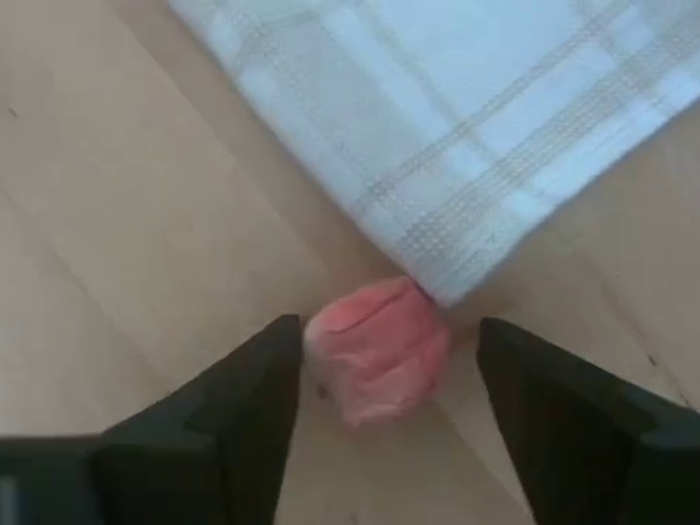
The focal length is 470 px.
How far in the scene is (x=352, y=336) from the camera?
3.55 inches

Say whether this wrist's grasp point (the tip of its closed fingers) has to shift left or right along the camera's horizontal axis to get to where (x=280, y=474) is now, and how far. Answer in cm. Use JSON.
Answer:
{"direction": "left", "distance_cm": 2.4}

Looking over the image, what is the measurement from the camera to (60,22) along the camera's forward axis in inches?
4.15

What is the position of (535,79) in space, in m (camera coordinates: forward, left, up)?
(0.093, -0.037, 0.037)

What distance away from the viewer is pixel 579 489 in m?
0.07

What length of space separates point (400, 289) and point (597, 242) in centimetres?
4.5

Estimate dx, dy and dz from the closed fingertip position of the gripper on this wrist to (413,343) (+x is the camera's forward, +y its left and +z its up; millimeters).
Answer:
(-18, 0, 2)

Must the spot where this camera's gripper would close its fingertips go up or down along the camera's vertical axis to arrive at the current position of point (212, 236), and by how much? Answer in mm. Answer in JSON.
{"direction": "up", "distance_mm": 23}

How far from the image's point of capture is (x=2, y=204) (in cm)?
10.7

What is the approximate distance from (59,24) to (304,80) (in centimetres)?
6.3

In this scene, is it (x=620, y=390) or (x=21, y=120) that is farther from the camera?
(x=21, y=120)

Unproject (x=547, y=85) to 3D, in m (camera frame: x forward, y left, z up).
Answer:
(0.093, -0.040, 0.035)

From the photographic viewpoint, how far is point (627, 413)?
2.47 inches

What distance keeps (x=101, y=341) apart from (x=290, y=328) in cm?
4.7

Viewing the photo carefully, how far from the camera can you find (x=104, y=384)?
10.6cm

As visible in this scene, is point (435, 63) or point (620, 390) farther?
point (435, 63)

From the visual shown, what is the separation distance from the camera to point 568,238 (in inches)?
3.96

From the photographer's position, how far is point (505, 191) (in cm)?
9.0

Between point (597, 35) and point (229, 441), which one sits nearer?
point (229, 441)

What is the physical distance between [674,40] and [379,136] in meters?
0.06

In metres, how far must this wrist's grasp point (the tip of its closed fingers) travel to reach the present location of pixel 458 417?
0.02

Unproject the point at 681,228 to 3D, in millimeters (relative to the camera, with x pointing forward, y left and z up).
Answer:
(99, -71, 7)

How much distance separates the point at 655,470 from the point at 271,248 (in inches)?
3.04

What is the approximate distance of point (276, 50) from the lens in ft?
0.29
